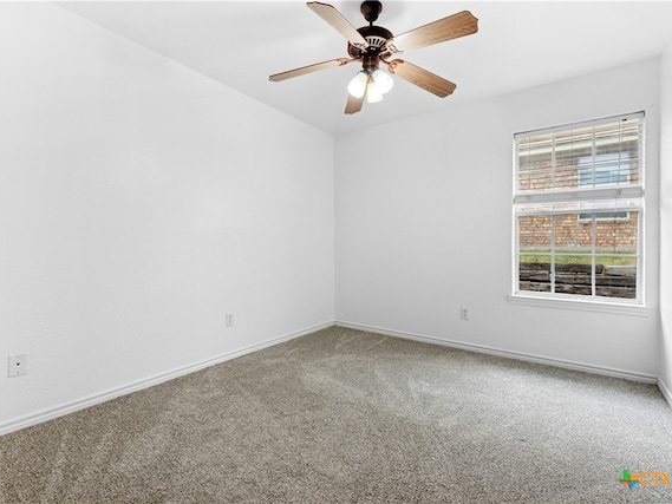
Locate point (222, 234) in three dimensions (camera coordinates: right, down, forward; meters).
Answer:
(-1.01, -0.16, 3.16)

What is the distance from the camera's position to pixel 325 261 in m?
4.33

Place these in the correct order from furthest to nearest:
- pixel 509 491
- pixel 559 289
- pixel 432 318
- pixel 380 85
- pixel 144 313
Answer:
pixel 432 318 > pixel 559 289 > pixel 144 313 > pixel 380 85 > pixel 509 491

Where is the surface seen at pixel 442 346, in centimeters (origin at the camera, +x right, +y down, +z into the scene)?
(109, 97, 358)

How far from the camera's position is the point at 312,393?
249 centimetres

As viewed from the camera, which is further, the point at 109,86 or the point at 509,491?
the point at 109,86

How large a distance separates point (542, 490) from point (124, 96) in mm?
3309

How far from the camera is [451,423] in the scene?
207 cm

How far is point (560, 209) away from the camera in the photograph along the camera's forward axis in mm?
3046

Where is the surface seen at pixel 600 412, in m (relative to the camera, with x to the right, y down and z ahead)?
(1.67, 1.01, 2.19)

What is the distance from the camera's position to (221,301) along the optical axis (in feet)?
10.3

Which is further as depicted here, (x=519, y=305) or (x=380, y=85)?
(x=519, y=305)

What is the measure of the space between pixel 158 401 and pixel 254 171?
6.97 feet

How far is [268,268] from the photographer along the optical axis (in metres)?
3.61

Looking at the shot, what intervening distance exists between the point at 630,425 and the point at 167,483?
99.2 inches

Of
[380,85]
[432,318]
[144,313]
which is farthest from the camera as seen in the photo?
[432,318]

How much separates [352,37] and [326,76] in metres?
1.14

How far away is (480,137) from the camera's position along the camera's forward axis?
336 cm

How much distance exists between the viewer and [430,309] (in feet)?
12.1

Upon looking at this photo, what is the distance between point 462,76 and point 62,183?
2.99 metres

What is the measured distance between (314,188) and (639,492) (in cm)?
358

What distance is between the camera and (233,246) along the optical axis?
10.7ft

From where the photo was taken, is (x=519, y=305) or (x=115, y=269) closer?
(x=115, y=269)
